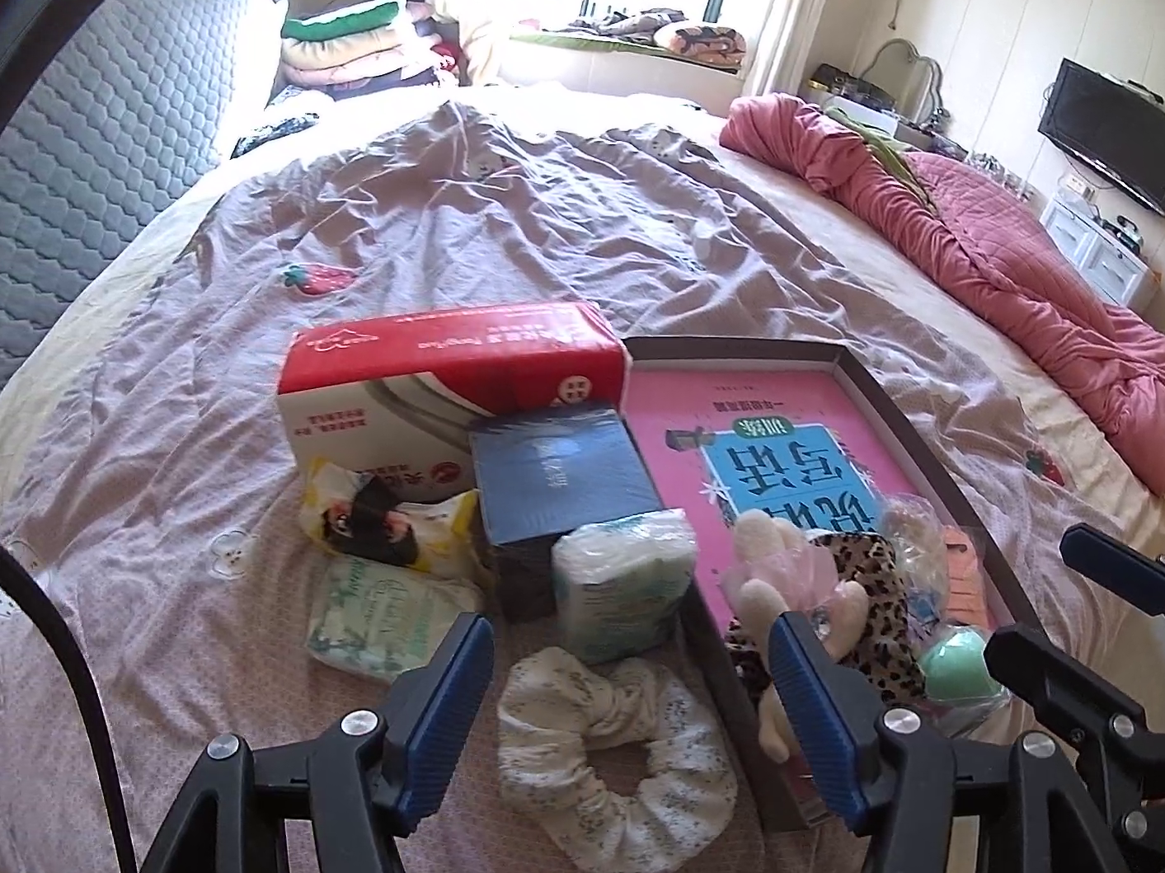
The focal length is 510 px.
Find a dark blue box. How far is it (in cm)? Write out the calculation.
Location: (558, 481)
Endpoints: (483, 524), (654, 490)
Apparent size = √((654 − 483)² + (524 − 490)²) = 174 px
Actual size ≈ 7.4 cm
Distance = focal length × actual size ÷ apparent size = 510 × 7.4 ÷ 174 = 21.7 cm
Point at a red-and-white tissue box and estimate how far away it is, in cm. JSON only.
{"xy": [443, 391], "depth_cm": 22.1}
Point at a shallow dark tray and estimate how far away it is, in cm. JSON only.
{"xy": [899, 430], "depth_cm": 35.7}
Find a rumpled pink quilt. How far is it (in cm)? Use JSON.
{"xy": [970, 234], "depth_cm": 72.7}
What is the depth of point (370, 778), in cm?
6.3
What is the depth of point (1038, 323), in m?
0.607
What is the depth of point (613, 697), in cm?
19.3
